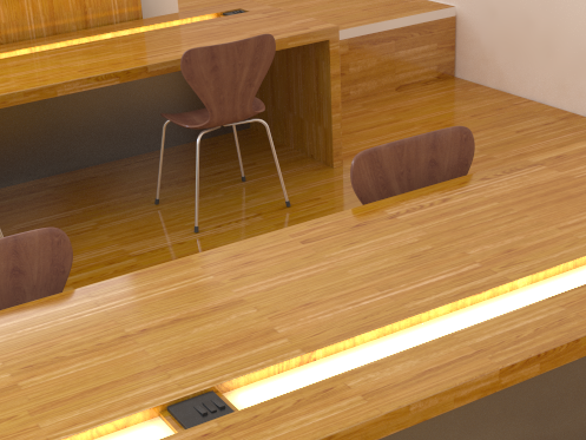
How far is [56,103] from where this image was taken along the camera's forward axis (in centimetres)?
454

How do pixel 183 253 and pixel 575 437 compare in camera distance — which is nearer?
pixel 575 437

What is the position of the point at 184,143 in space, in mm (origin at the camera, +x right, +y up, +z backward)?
(-513, 361, -4940)

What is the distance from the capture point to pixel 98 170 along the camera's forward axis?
467cm

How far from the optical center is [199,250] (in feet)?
12.5

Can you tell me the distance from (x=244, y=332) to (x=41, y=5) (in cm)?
285

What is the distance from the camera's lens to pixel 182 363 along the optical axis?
6.22ft

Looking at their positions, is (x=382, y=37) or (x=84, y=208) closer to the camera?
(x=84, y=208)

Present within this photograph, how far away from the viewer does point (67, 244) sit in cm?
230

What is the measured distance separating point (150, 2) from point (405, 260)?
3248mm

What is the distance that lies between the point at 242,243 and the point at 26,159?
7.98ft

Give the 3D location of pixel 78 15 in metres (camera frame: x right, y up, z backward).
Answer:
(-0.93, 0.88, -4.53)

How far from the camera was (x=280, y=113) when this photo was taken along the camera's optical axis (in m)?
4.82

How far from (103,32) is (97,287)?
2481 millimetres

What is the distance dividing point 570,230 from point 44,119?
2.80m

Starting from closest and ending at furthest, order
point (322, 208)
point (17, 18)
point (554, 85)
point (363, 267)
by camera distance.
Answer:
1. point (363, 267)
2. point (322, 208)
3. point (17, 18)
4. point (554, 85)

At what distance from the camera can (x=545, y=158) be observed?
278 cm

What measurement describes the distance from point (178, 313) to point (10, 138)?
8.69ft

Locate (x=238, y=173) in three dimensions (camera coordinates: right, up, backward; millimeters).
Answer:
(-236, 198, -4533)

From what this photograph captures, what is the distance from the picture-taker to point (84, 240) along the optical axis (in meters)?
3.95

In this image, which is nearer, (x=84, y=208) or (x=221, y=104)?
(x=221, y=104)

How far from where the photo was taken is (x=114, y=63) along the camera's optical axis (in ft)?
13.0

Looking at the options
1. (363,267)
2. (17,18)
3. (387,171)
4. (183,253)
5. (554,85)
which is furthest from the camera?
(554,85)
